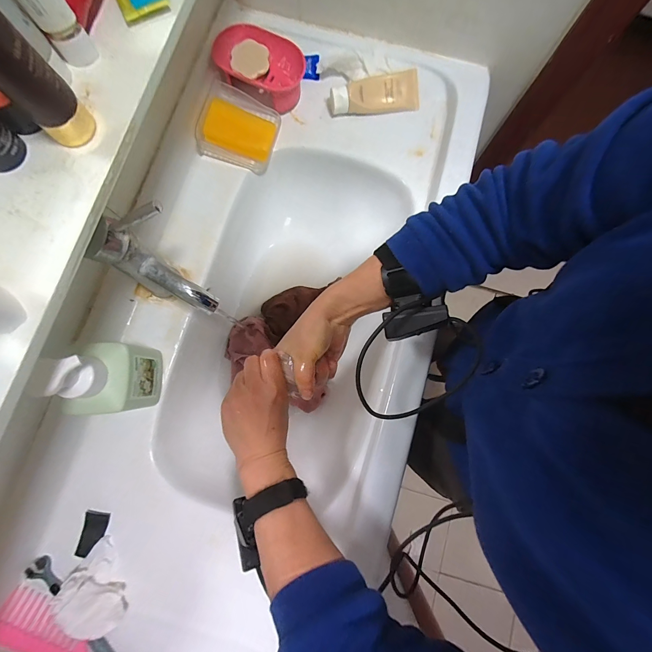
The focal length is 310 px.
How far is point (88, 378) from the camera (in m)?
0.345
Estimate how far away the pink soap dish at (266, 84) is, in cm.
52.2
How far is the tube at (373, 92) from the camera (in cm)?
53.5
